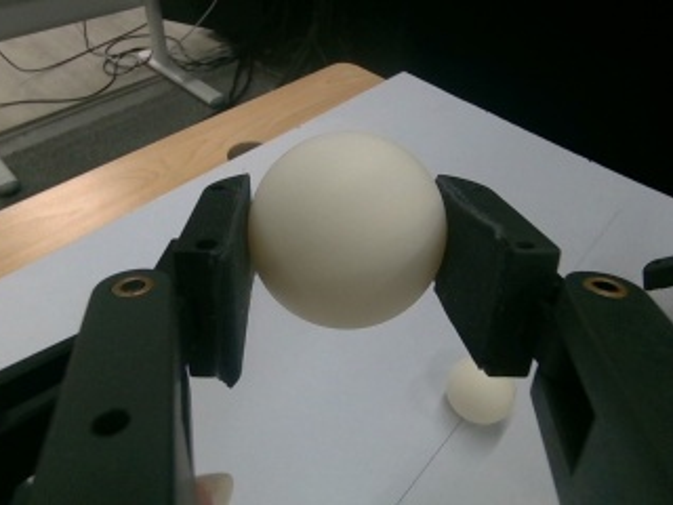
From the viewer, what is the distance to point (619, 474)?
0.058m

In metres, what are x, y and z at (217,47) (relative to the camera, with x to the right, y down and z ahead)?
(-0.567, -0.977, 2.141)

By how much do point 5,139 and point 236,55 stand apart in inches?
40.62

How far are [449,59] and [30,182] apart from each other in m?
1.328

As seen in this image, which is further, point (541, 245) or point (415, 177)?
point (415, 177)

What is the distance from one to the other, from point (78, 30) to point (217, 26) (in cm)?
81.1

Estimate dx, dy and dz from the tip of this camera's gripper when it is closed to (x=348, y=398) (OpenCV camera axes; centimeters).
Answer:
(0.8, 9.7, 18.2)

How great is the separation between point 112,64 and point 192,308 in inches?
89.40

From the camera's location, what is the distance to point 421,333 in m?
0.331

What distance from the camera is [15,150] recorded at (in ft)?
4.883

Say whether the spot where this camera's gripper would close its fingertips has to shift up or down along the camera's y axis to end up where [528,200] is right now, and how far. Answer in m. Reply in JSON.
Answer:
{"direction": "up", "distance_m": 0.045}

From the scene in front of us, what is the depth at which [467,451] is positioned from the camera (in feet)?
0.909

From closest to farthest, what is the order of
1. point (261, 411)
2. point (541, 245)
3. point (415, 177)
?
1. point (541, 245)
2. point (415, 177)
3. point (261, 411)

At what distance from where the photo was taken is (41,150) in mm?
1503

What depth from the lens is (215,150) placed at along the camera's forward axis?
0.493 meters

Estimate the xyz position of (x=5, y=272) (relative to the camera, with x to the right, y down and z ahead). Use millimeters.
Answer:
(-269, 16, 354)

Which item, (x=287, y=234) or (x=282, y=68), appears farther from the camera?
(x=282, y=68)

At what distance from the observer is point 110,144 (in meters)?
1.569

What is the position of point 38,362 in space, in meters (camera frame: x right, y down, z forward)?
(-0.048, 0.018, 0.070)

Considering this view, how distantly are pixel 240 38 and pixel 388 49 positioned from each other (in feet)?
2.559

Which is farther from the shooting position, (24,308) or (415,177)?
(24,308)

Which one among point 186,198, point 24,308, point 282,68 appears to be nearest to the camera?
point 24,308

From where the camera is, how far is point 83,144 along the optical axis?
155.3cm

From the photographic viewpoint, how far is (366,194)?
9.7cm

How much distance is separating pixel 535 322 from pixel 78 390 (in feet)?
0.247

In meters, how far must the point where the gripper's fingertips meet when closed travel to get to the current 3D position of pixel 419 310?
0.251

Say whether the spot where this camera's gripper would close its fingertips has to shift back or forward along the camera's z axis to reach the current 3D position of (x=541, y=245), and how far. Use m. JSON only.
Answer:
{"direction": "back", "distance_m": 0.024}
